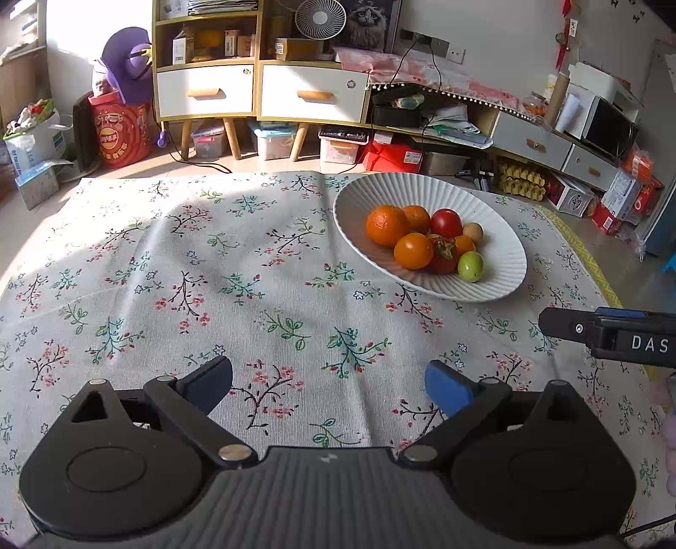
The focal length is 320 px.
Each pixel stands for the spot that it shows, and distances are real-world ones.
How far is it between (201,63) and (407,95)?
0.731 metres

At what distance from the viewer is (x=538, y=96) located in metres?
1.047

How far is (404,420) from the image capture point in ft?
0.669

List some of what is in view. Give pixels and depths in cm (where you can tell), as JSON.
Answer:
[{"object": "wall", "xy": [76, 38]}, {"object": "tablecloth", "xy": [237, 270], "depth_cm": 28.5}]

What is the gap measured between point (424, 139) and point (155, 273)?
1.135m

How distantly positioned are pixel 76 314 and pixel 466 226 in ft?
1.319

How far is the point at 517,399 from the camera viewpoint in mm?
81

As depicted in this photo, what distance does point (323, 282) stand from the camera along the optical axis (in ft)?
0.909

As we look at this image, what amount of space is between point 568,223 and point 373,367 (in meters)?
1.601

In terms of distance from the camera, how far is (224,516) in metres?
0.041

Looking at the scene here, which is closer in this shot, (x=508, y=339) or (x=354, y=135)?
(x=508, y=339)

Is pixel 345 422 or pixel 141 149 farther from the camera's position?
pixel 141 149

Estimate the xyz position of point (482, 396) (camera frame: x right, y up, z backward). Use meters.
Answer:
(0.046, -0.032, -0.082)

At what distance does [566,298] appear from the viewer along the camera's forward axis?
11.99 inches

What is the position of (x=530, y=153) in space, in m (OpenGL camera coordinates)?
(0.893, 0.599, -1.088)

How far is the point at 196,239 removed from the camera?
0.989 ft

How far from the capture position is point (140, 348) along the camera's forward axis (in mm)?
215
